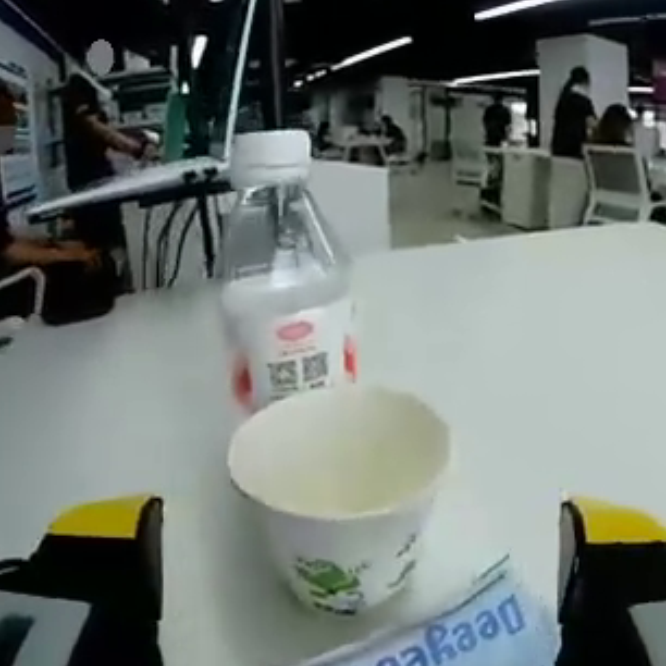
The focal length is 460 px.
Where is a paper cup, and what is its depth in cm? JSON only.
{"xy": [342, 464], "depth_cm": 14.5}
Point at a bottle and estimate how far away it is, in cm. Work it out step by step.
Position in the image: (284, 301)
Edges: (222, 275), (345, 260)
Size in pixels = sqrt((345 - 222)**2 + (275 - 260)**2) = 124 px
Actual size ~ 4.9 cm
Depth = focal length * actual size / size in pixels = 460 * 4.9 / 124 = 18.2 cm
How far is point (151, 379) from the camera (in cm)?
34.3
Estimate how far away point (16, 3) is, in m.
2.448
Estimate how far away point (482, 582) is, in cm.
13.9
